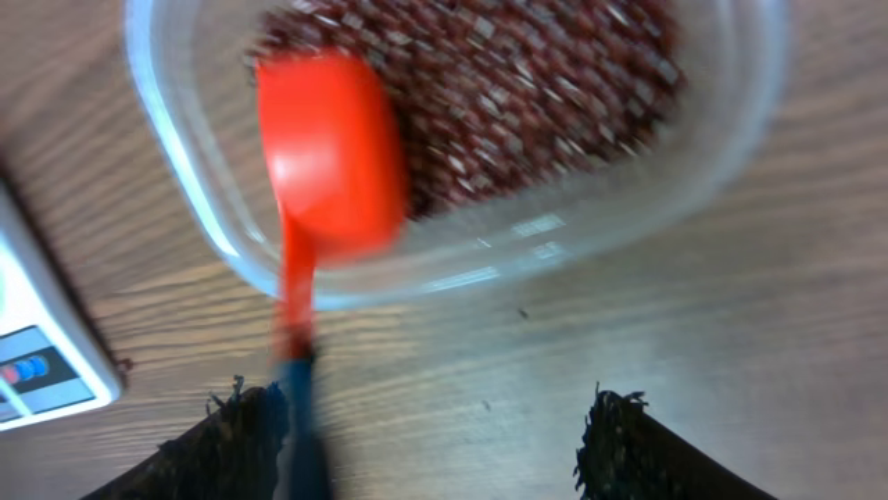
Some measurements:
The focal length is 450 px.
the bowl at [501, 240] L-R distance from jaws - right 1.0 inches
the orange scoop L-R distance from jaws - left 1.2 inches
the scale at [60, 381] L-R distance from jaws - left 9.1 inches
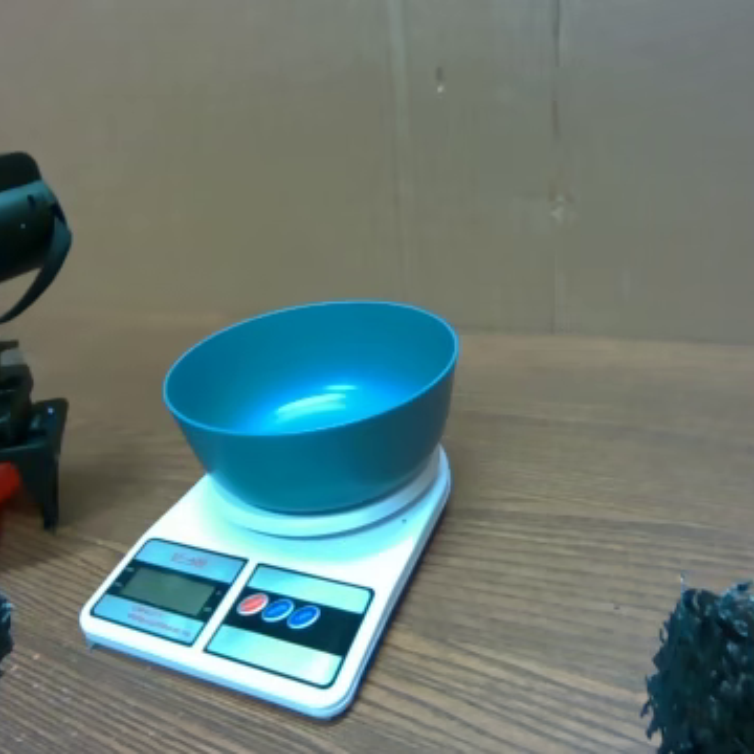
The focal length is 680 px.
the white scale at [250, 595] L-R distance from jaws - left 1.8 inches
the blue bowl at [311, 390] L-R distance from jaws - left 0.9 inches
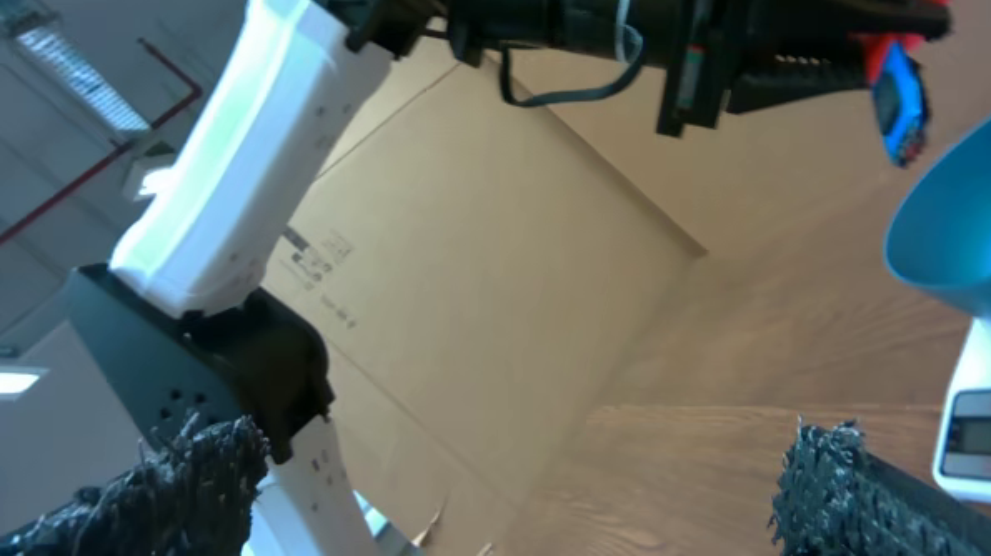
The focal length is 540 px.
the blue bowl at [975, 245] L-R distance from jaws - right 11.8 inches
